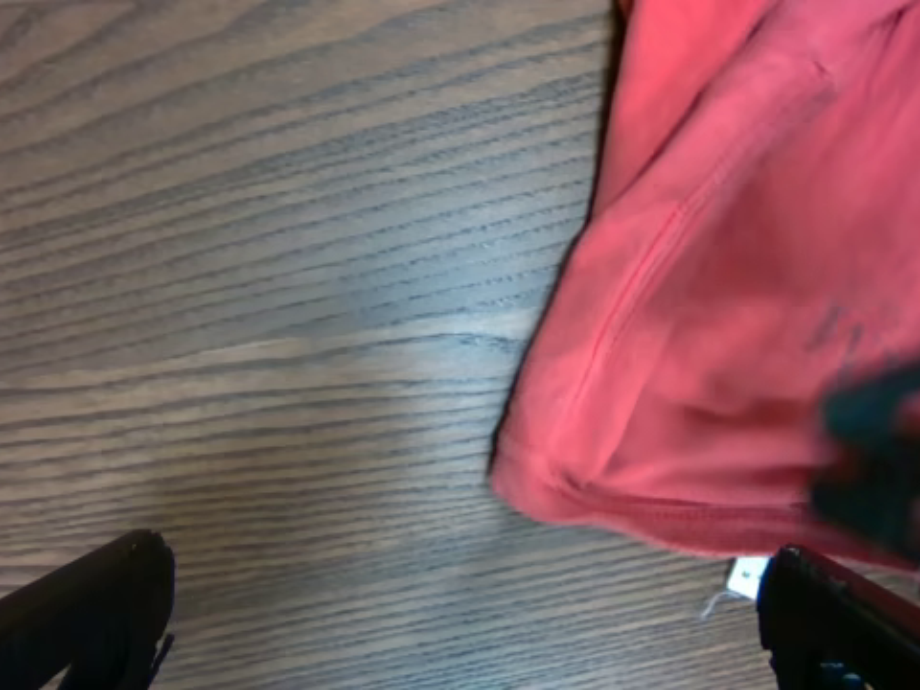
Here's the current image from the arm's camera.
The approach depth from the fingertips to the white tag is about four inches.
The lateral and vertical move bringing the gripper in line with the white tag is four inches right and four inches down.
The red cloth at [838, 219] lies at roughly nine inches from the camera.
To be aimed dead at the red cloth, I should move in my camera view up.
